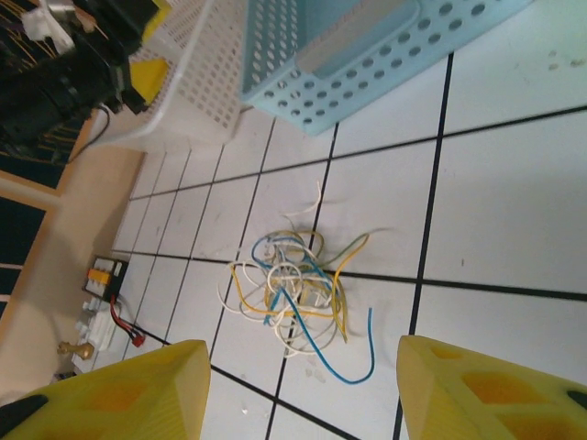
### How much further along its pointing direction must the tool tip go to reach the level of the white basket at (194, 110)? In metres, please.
0.348

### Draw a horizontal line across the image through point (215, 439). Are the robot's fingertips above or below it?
above

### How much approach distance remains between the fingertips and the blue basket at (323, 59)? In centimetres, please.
20.1

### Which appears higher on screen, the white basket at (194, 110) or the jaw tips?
the white basket at (194, 110)

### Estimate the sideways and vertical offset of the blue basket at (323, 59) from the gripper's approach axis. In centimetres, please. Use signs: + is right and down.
1.8, -6.3

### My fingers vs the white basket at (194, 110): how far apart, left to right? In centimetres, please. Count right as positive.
-11.3

